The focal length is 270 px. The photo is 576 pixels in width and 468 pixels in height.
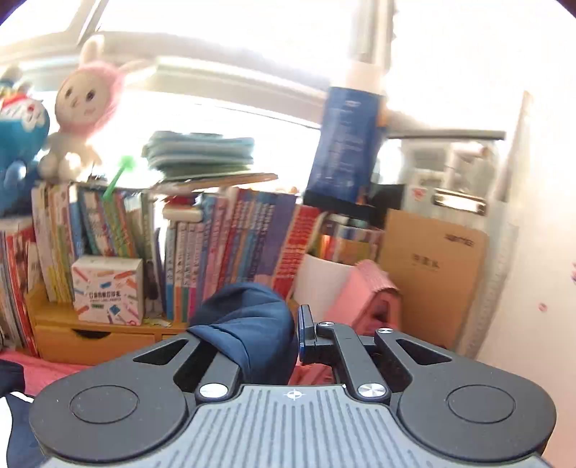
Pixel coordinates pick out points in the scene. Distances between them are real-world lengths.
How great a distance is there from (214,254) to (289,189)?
170mm

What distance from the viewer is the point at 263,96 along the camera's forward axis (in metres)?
0.520

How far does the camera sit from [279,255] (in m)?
0.465

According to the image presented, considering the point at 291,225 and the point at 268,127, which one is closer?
the point at 291,225

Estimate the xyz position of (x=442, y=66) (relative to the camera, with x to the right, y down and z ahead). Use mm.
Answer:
(314, -385, 411)

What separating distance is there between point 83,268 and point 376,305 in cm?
39.7

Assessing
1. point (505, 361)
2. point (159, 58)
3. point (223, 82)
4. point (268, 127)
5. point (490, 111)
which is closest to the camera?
point (505, 361)

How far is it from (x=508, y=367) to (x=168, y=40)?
0.818 m

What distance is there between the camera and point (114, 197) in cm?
35.3

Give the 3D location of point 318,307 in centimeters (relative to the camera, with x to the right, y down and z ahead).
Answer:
(3.9, 9.3, 42.1)

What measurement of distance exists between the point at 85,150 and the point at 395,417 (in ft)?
1.678

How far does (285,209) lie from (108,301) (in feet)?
1.052

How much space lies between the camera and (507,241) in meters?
0.300

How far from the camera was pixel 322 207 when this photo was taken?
460mm

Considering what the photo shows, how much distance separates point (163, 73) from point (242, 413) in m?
0.582

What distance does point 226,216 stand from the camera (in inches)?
15.98

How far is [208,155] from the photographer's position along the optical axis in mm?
415

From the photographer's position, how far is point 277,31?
0.474m

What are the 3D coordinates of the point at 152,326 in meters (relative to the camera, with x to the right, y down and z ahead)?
(-0.214, 0.117, 0.357)

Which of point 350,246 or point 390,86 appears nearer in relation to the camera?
point 350,246

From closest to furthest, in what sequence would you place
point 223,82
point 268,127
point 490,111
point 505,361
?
1. point 505,361
2. point 490,111
3. point 223,82
4. point 268,127

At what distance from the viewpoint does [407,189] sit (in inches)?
17.47
